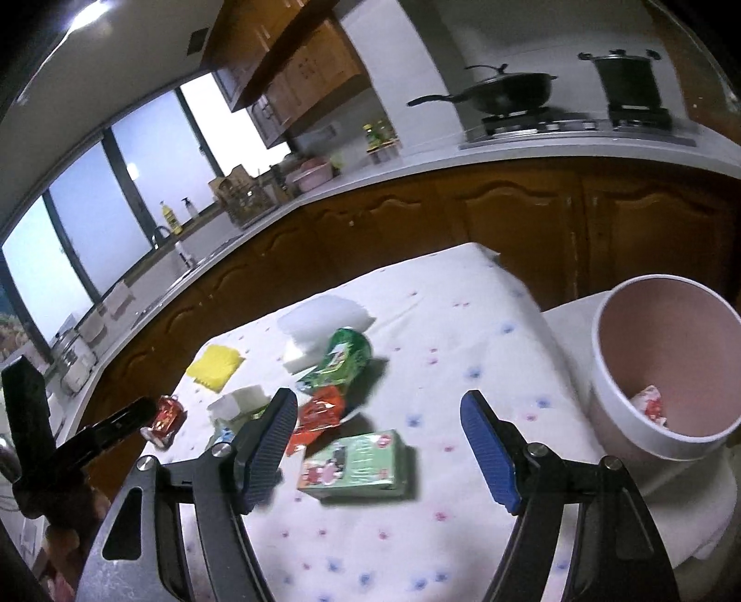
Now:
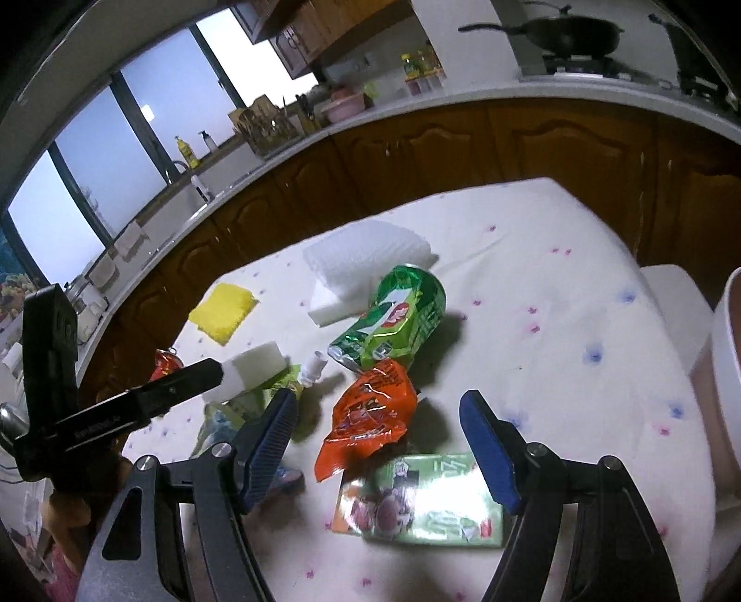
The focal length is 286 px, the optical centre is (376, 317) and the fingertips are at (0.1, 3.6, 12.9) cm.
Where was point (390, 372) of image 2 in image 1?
[330, 391]
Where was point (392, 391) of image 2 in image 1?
[330, 401]
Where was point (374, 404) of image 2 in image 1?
[320, 409]
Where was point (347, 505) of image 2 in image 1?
[306, 471]
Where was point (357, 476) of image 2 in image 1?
[312, 454]
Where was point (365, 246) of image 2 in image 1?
[321, 315]
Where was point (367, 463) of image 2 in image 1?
[317, 444]
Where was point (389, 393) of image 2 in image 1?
[329, 402]
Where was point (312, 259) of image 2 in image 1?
[284, 326]
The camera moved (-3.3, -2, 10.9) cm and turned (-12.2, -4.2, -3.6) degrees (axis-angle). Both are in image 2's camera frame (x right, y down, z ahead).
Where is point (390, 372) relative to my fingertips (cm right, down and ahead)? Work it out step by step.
In image 1: (330, 391)
Lens distortion: small
With the camera's turn undone = (330, 391) rotated by (12.2, 4.2, 3.6) degrees = (350, 326)
Shift in y = 326 - 372 = -46 px
Pixels from centre = 326 - 317 = 9 px
Depth = (focal length * move down - pixels from centre * move ahead) / shift = (286 * (-2) - 9 * 10.9) / (-46) = (-572 - 98.1) / (-46) = -670.1 / (-46) = 14.6 cm
Right of the camera = (x - centre x) * depth / focal length = (390 - 376) * 14.6 / 286 = 0.7 cm
Down from the camera = (y - centre y) * depth / focal length = (372 - 317) * 14.6 / 286 = 2.8 cm
From the fingertips = (right, down, depth) - fingertips = (0.7, 2.8, 14.6) - (0.1, 3.6, 12.9) = (0.6, -0.8, 1.7) cm
Would the fingertips close on that exact spot? no
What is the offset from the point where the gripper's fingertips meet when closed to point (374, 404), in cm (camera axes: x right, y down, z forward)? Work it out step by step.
In image 1: (320, 409)
Lens distortion: small
With the camera's turn undone = (320, 409) rotated by (12.2, 4.2, 3.6) degrees = (340, 342)
Shift in y = 342 - 404 = -62 px
Pixels from centre = 342 - 317 = 25 px
Depth = (focal length * move down - pixels from centre * move ahead) / shift = (286 * (-2) - 25 * 10.9) / (-62) = (-572 - 272.5) / (-62) = -844.5 / (-62) = 13.6 cm
Right of the camera: about -0.1 cm
Down from the camera: about 4.3 cm
From the fingertips = (right, down, depth) - fingertips = (-0.1, 4.3, 13.6) - (0.1, 3.6, 12.9) = (-0.2, 0.7, 0.7) cm
Would the fingertips close on that exact spot? yes
